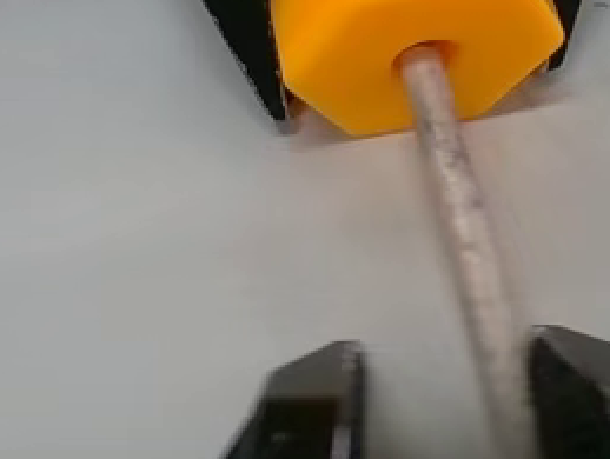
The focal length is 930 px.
The distance from the camera to the spot at x=78, y=142 exceeds that to the spot at x=568, y=377 by 3.6 cm.
From the viewpoint of this photo, the spot at x=472, y=358 is 10.3 cm away.
The spot at x=321, y=274 sits 11.0 cm from the camera.
The 3D distance between the spot at x=78, y=142 and the spot at x=85, y=304 comes to 2.2 cm.
